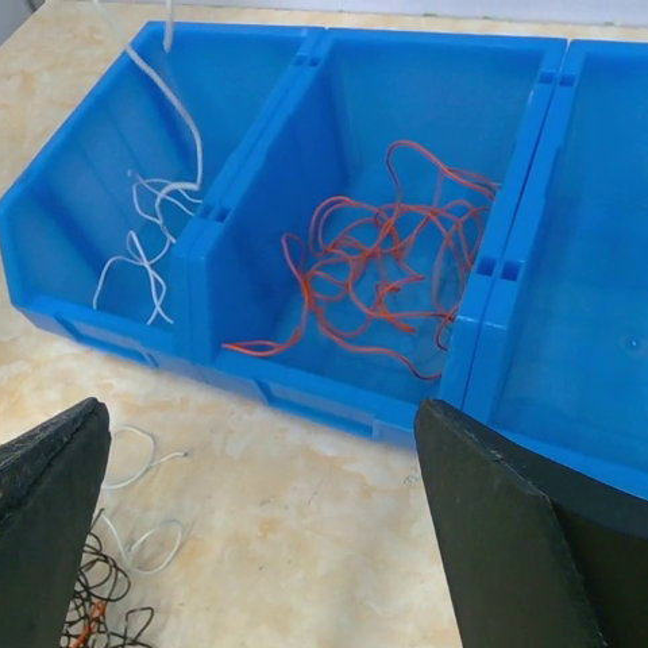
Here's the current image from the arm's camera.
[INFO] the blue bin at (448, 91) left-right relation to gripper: right
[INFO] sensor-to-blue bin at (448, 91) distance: 379mm
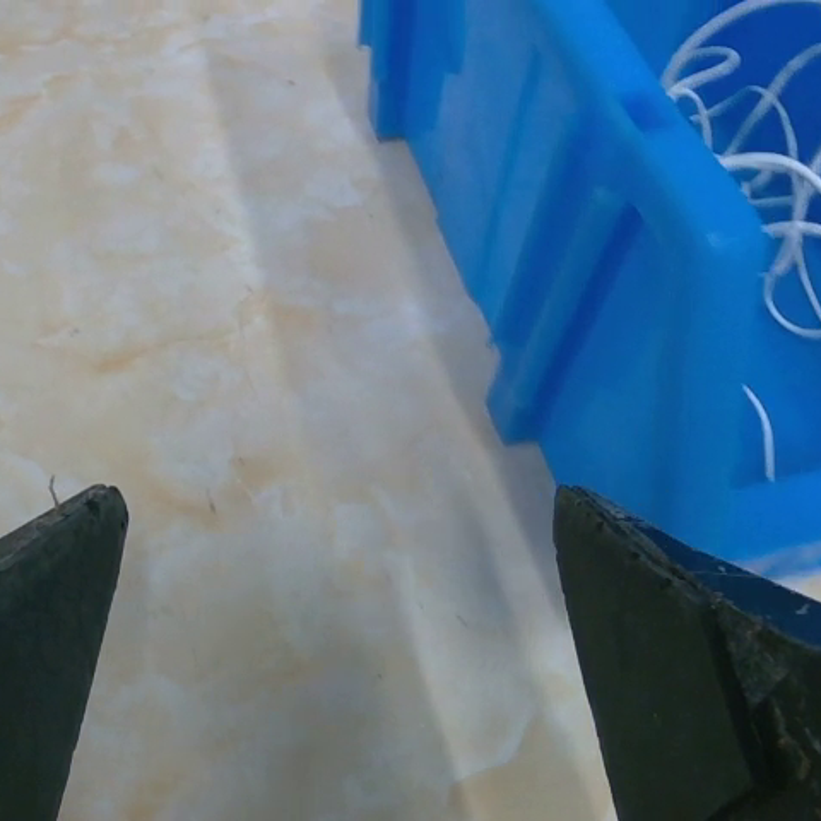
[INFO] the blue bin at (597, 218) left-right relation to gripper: right
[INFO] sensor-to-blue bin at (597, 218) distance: 139mm
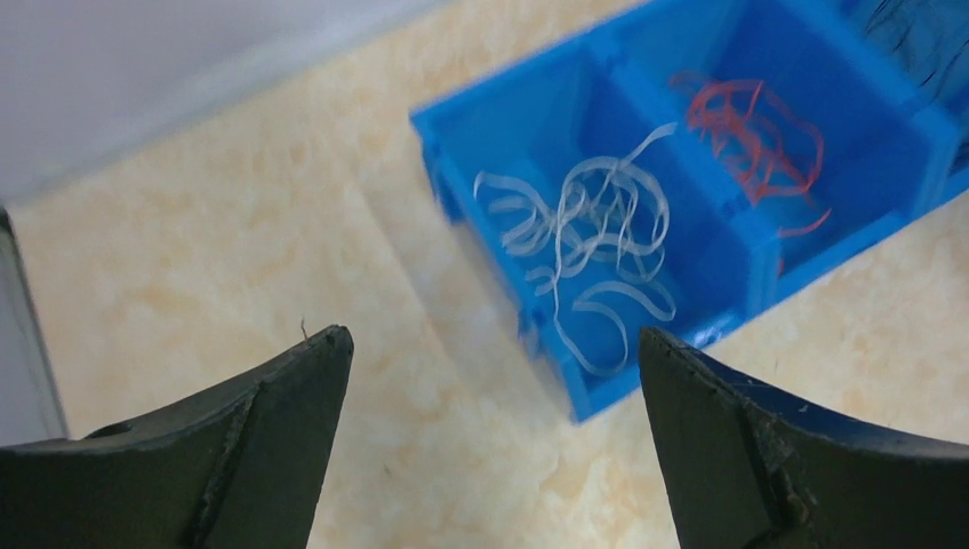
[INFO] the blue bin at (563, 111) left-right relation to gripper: right
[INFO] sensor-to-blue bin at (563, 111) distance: 412mm
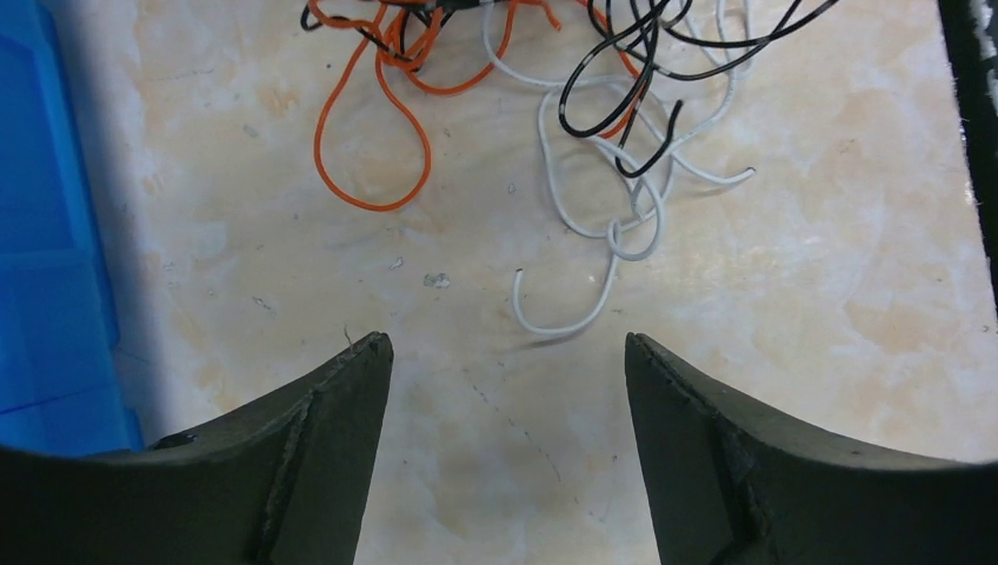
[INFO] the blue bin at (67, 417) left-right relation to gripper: left
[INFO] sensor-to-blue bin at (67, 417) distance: 146mm
